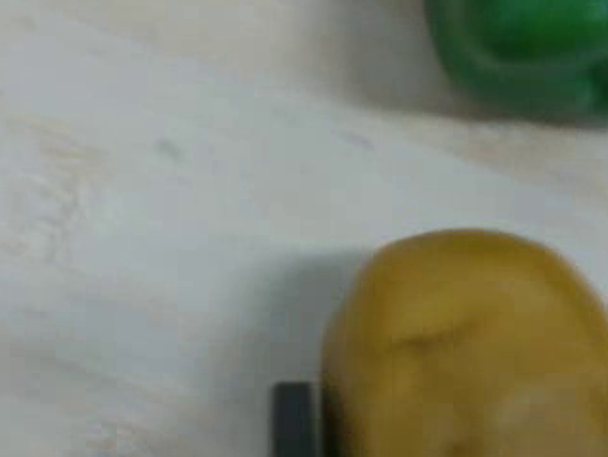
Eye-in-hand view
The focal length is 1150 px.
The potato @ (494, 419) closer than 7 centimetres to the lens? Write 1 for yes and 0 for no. 0
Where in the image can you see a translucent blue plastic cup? Can't see any translucent blue plastic cup.
